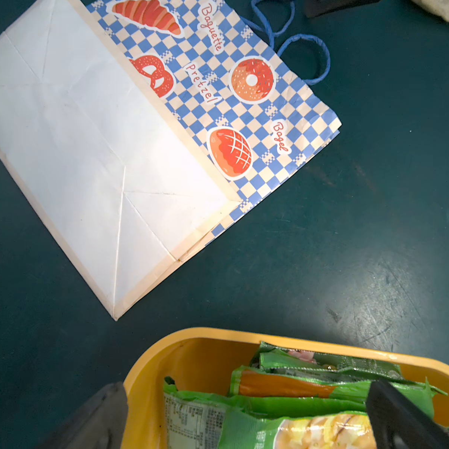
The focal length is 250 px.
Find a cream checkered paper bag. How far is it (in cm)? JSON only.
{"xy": [144, 116], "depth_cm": 22.2}
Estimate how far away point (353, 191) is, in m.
0.26
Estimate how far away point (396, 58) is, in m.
0.29
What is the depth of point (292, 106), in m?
0.26
